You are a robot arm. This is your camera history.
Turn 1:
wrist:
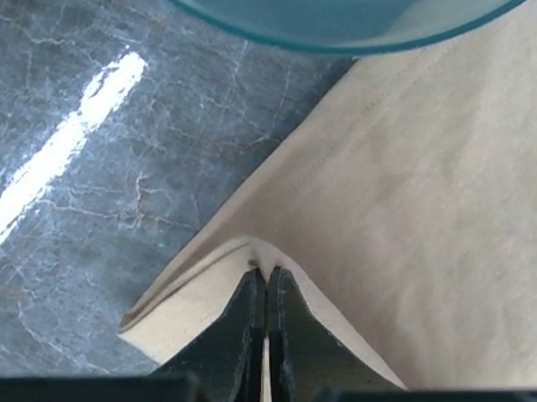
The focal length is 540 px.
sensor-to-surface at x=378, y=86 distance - 7.9in
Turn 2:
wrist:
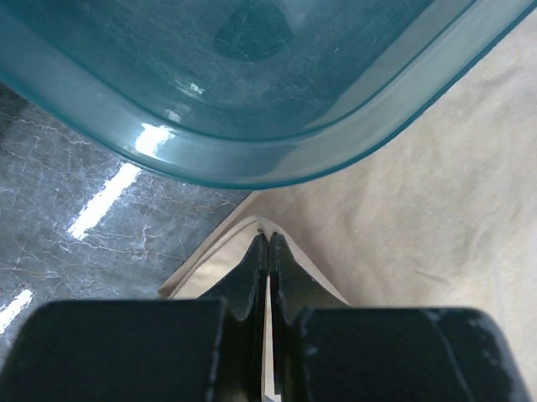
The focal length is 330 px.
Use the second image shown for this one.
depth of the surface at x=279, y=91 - 6.8in
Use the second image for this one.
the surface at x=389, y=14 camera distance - 6.6in
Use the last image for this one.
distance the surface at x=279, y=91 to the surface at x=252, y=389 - 5.6in
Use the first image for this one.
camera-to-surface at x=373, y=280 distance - 8.5in
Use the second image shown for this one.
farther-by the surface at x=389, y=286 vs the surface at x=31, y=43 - 4.7in
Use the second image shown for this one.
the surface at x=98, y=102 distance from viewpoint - 3.8in
